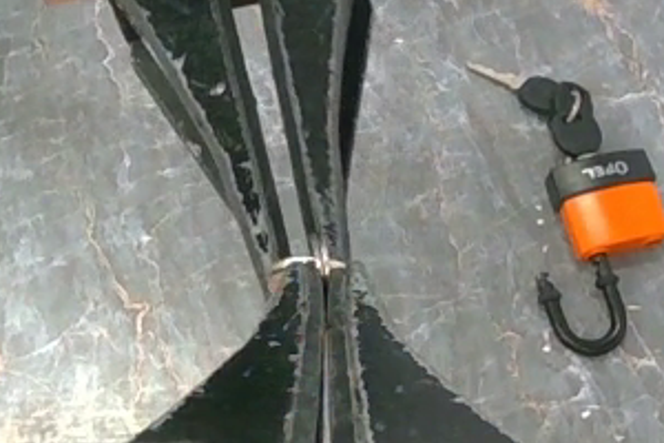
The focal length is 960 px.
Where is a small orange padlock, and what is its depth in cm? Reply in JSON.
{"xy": [600, 189], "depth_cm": 42.0}
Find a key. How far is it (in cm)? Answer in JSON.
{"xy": [534, 91], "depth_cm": 46.9}
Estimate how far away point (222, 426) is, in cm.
8.4
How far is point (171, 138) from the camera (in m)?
0.47
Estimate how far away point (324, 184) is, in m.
0.16
